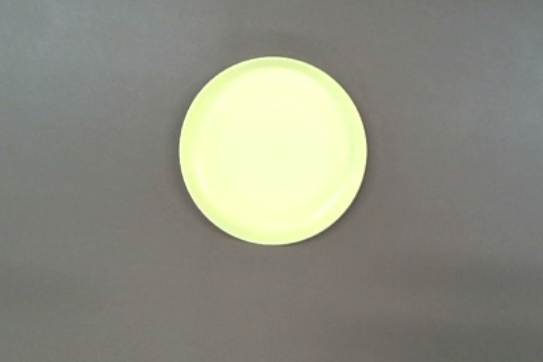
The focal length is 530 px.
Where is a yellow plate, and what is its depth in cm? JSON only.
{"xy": [272, 139], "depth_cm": 53.4}
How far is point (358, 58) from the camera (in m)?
0.528
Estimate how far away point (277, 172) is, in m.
0.539
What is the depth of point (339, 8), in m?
0.521
